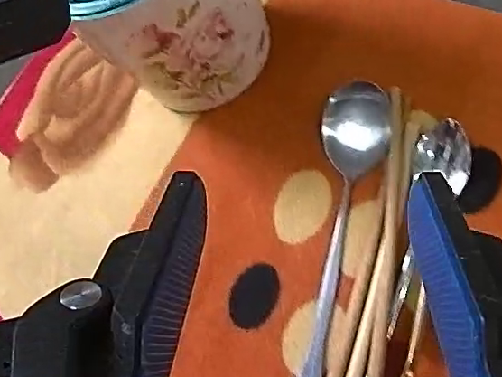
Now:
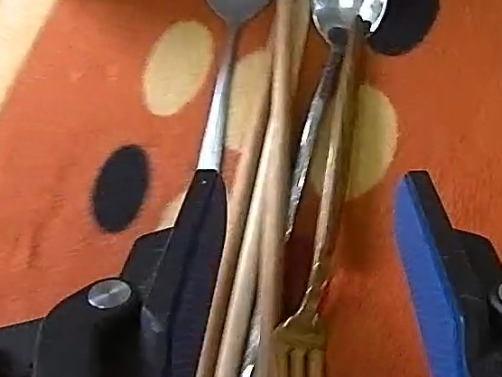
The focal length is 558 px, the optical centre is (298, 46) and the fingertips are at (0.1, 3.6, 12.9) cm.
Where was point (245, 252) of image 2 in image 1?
[357, 348]
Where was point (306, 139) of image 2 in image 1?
[405, 271]
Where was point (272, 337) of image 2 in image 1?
out of view
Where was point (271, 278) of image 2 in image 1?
[376, 365]
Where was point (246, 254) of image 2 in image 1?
[358, 349]
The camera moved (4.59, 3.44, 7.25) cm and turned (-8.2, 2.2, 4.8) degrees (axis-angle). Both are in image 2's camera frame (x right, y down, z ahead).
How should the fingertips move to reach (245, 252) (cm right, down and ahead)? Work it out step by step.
In image 1: (357, 348)
Lens distortion: too large to triangulate
Depth: about 17.4 cm
Right of the camera: about -1.8 cm
Down from the camera: about 6.8 cm
From the fingertips = (right, down, depth) - fingertips = (-1.8, 6.8, 17.4) - (0.1, 3.6, 12.9) = (-1.9, 3.2, 4.5) cm
Between the fingers? no
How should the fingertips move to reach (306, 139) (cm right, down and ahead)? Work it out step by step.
In image 1: (405, 271)
Lens distortion: too large to triangulate
Depth: about 19.0 cm
Right of the camera = (x - centre x) * depth / focal length = (306 - 298) * 19.0 / 558 = 0.3 cm
Down from the camera = (y - centre y) * depth / focal length = (139 - 46) * 19.0 / 558 = 3.2 cm
From the fingertips = (right, down, depth) - fingertips = (0.3, 3.2, 19.0) - (0.1, 3.6, 12.9) = (0.2, -0.4, 6.1) cm
Between the fingers? no
